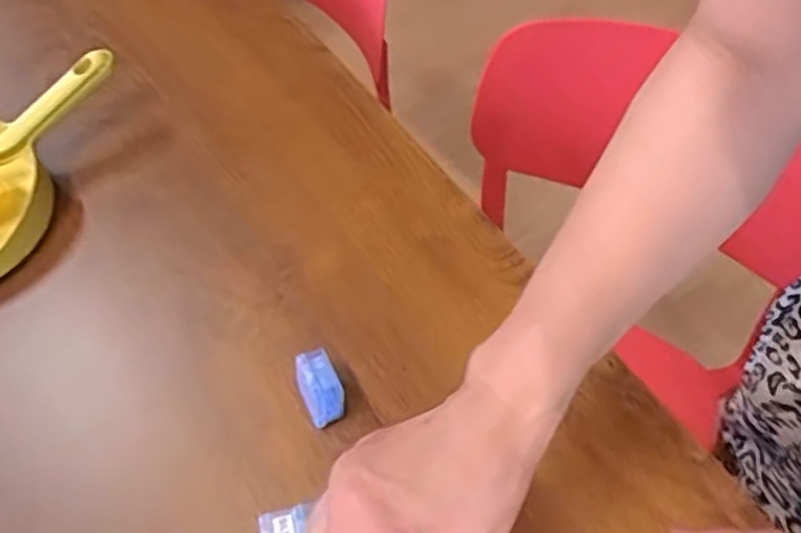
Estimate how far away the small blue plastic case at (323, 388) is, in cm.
53.8
